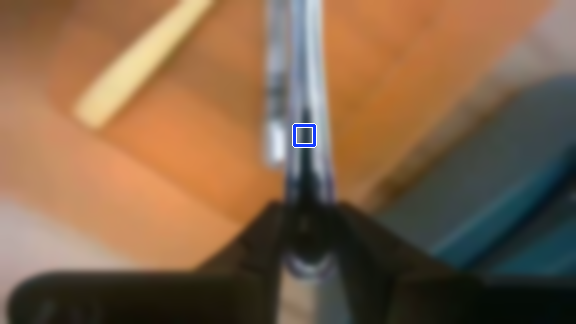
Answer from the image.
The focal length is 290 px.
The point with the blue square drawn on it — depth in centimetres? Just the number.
10.4
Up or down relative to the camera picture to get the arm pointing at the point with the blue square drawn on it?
up
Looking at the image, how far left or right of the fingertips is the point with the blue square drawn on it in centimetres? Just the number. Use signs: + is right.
-0.4
